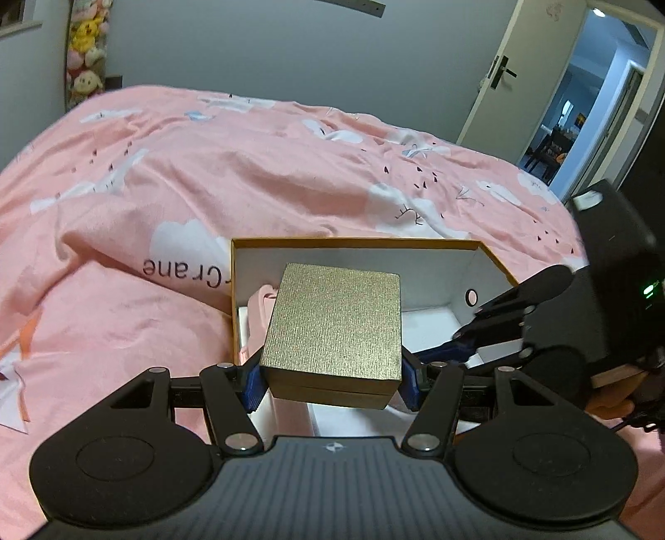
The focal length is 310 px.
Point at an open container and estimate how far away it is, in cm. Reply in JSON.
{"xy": [353, 241], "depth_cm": 30.7}
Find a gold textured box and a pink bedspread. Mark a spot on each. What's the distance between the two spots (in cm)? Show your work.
Gold textured box: pixel (333, 328), depth: about 12.3 cm
Pink bedspread: pixel (208, 166), depth: about 34.2 cm
Offset in the image plane: about 21.9 cm
Depth offset = 34.2 - 12.3 = 21.9 cm
Total distance = sqrt(offset in the image plane^2 + depth offset^2) = sqrt(21.9^2 + 21.9^2) = 31.0 cm
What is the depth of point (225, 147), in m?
0.369
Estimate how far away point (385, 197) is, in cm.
45.4
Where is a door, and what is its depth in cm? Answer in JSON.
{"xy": [498, 75], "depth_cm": 148.5}
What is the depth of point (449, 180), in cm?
63.9
